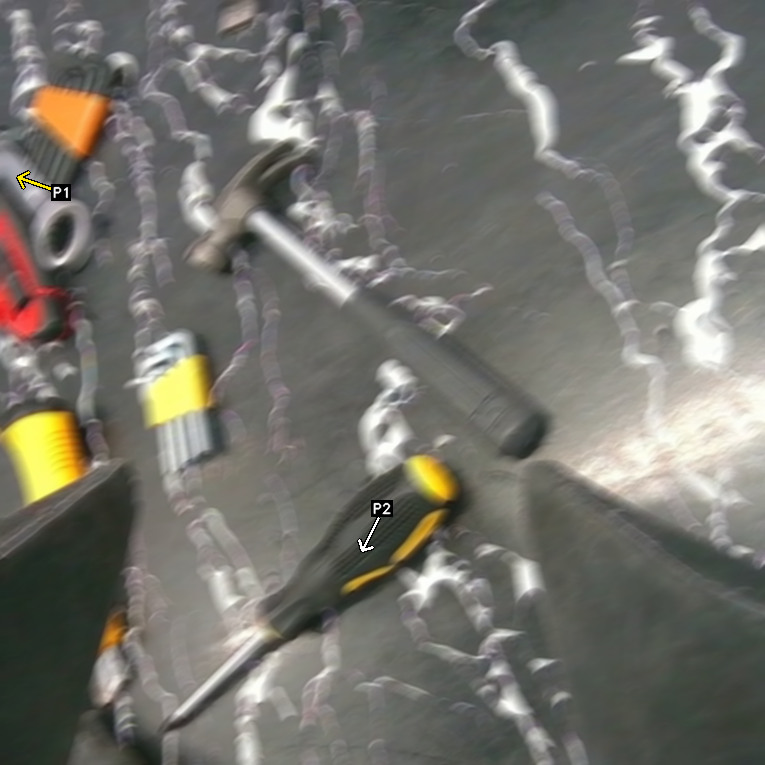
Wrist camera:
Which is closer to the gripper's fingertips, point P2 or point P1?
Point P2

